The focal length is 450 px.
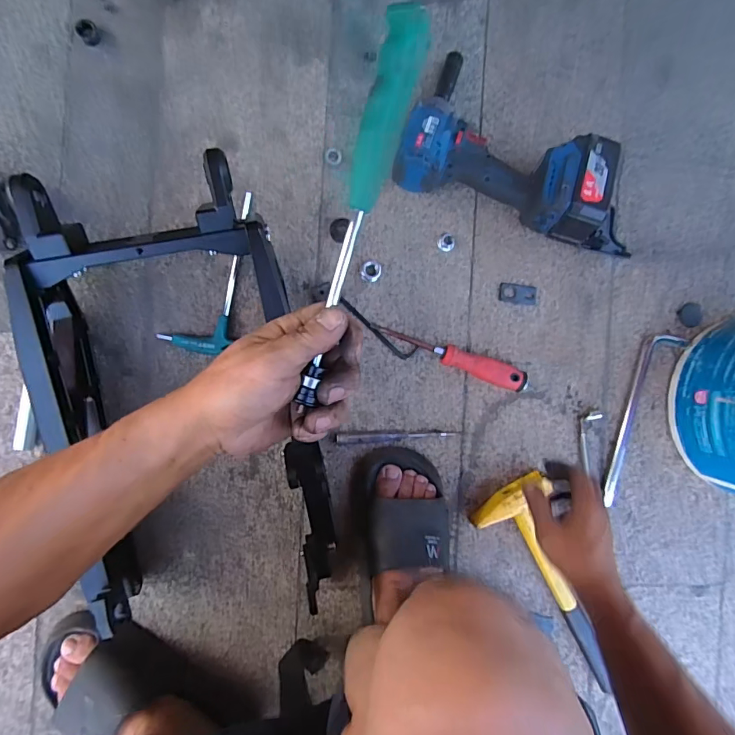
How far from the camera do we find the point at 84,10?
52.2cm

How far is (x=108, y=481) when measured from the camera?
26.3 cm

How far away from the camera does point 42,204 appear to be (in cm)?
43.5

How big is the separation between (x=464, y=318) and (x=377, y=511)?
26.8 cm

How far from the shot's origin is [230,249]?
457 millimetres

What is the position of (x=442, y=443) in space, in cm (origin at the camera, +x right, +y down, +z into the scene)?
(9.8, 9.9, 58.6)

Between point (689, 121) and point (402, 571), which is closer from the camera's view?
point (402, 571)

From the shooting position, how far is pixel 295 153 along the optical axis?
1.824 ft

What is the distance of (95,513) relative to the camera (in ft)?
0.86

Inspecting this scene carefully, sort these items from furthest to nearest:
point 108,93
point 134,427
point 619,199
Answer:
1. point 619,199
2. point 108,93
3. point 134,427

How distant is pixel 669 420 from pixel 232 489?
58.5 cm

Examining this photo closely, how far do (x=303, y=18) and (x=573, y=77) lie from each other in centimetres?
36.2

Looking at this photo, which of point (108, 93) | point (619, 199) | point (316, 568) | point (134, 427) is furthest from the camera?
point (619, 199)

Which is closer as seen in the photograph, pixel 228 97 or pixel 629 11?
pixel 228 97

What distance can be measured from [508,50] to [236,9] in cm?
34.8

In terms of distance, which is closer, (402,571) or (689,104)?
(402,571)

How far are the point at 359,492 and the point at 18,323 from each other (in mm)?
400

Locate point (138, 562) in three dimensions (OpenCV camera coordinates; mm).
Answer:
(-271, 231, 537)

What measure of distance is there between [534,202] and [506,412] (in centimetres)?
26.3

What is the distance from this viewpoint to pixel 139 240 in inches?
18.43

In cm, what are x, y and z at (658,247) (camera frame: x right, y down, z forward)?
(39.9, -16.5, 62.0)

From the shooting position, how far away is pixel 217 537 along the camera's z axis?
1.809ft

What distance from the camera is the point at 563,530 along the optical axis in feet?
1.46
